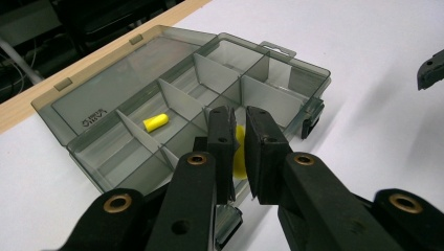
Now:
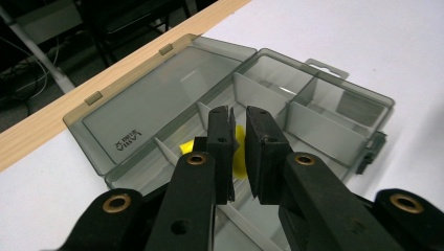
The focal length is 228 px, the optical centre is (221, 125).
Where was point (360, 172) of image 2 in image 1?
[305, 137]
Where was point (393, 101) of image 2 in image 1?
[329, 72]
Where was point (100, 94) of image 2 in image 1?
[69, 80]
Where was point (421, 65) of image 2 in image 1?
[365, 48]
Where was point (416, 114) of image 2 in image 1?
[357, 88]
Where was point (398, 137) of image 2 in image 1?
[340, 108]
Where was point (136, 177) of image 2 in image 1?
[101, 151]
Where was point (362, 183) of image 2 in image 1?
[306, 147]
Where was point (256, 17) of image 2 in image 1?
[222, 10]
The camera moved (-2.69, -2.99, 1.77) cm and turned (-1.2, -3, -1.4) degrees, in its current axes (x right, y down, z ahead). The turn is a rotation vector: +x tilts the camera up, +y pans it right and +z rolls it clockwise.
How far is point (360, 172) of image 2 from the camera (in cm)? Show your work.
Same point in image 1: (305, 137)
Lens distortion: small
Without the rotation = (305, 137) rotated by (1.2, 3, 1.4) degrees = (318, 135)
Parallax in x = 318 - 360 = -42 px
Pixels from centre = 318 - 221 = 97 px
Depth = (focal length * move right - pixels from centre * move ahead) / parallax = (228 * (-2.69) - 97 * 1.77) / (-42) = (-613.32 - 171.69) / (-42) = -785.01 / (-42) = 18.7 cm
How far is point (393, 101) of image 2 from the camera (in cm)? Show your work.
Same point in image 1: (329, 72)
Lens distortion: small
Without the rotation = (329, 72) rotated by (1.2, 3, 1.4) degrees = (346, 68)
Parallax in x = 346 - 393 = -47 px
Pixels from centre = 346 - 221 = 125 px
Depth = (focal length * move right - pixels from centre * move ahead) / parallax = (228 * (-2.69) - 125 * 1.77) / (-47) = (-613.32 - 221.25) / (-47) = -834.57 / (-47) = 17.8 cm
